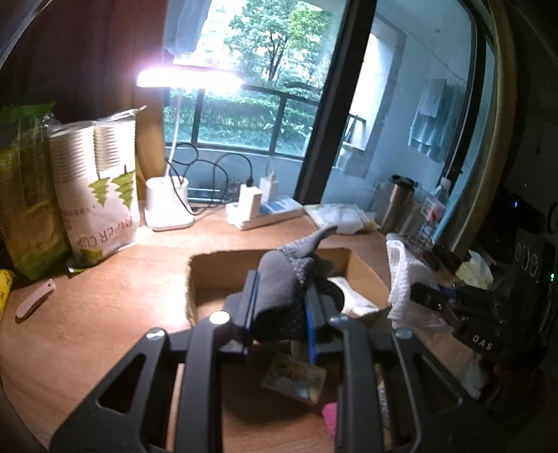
<question>Is pixel (326, 160) or is pixel (174, 281) the farther one from the camera? Answer in a sentence.</question>
<answer>Between pixel (174, 281) and pixel (326, 160), the one that lies farther from the camera is pixel (326, 160).</answer>
<question>How far is pixel (256, 221) from me, looking through this camera? I need it in metres. Answer in a sentence.</question>
<answer>The distance from the camera to pixel (256, 221) is 0.461 meters.</answer>
<question>Work out how far pixel (161, 194) is from the camera's viewpoint. I need it in metres. Answer in a sentence.</question>
<answer>The picture puts pixel (161, 194) at a depth of 0.378 meters.</answer>
<question>please estimate depth for pixel (170, 233)
I need it in metres. Answer in a sentence.</question>
<answer>The range from the camera to pixel (170, 233) is 0.377 meters.</answer>
<question>Estimate the camera's range to pixel (165, 226). I need it in metres. Answer in a sentence.</question>
<answer>Pixel (165, 226) lies at roughly 0.374 meters from the camera.</answer>
